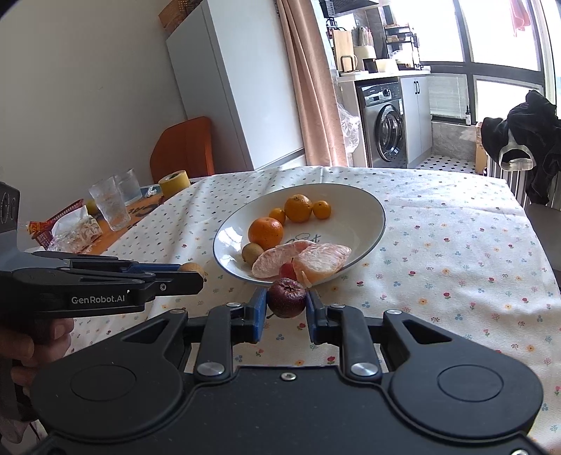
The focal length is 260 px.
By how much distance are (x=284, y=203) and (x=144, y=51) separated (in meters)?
1.412

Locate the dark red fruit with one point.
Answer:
(286,297)

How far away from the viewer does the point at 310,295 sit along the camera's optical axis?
4.69 inches

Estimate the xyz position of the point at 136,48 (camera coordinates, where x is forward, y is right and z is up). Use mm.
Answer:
(1001, -842, 1020)

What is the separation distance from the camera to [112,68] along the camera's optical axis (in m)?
0.958

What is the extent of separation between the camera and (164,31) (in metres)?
1.053

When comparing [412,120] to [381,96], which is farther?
[412,120]

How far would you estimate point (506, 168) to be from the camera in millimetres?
769

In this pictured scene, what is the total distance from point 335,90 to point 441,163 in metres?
1.557

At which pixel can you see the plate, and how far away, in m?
(364,199), 0.323 m

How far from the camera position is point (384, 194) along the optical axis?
392 millimetres

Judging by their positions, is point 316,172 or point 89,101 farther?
point 89,101

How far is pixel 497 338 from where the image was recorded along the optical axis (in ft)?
0.495

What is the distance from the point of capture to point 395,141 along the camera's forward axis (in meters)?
1.821

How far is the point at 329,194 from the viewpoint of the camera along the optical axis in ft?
1.211

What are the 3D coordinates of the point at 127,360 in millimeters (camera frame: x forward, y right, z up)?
(53, -42, -34)

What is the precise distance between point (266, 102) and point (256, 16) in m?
0.442

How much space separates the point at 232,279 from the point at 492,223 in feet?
1.119

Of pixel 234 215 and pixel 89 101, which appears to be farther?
pixel 89 101
